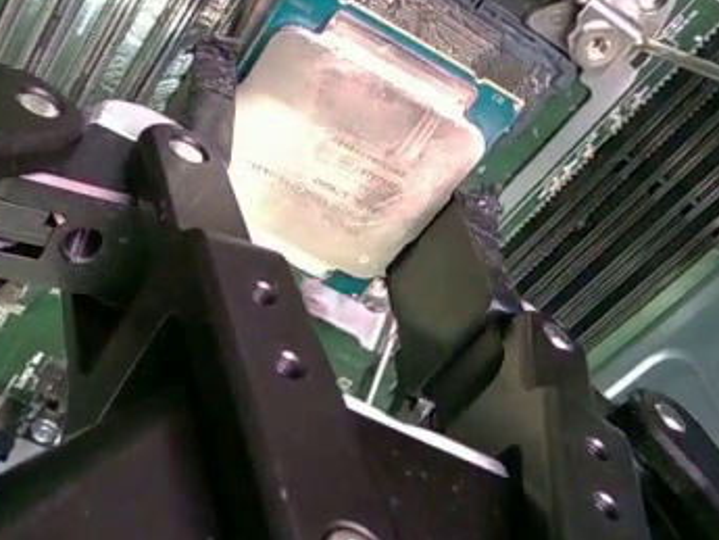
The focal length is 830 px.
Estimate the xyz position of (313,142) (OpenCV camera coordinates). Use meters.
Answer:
(-0.008, -0.022, 0.140)

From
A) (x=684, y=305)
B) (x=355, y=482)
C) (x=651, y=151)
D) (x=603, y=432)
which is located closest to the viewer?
(x=355, y=482)

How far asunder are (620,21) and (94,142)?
10.3 centimetres

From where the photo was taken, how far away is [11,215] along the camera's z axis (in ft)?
0.308

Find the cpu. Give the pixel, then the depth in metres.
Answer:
(363, 155), 0.142 metres

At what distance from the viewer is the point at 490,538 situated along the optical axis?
8.6cm

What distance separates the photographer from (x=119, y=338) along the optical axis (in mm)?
95

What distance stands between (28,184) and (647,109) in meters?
0.130

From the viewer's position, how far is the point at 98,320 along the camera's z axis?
106 mm

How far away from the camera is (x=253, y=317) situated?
0.081m

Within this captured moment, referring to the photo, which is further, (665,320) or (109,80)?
(665,320)

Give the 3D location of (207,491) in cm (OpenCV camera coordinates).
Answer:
(-1.3, 1.9, 7.0)

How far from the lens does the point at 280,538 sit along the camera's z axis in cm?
6.2

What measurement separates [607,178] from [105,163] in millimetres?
114

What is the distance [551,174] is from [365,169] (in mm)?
57

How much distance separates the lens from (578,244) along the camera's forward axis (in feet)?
0.641

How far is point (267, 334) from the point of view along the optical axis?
80 mm

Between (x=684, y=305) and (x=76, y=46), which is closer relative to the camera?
(x=76, y=46)
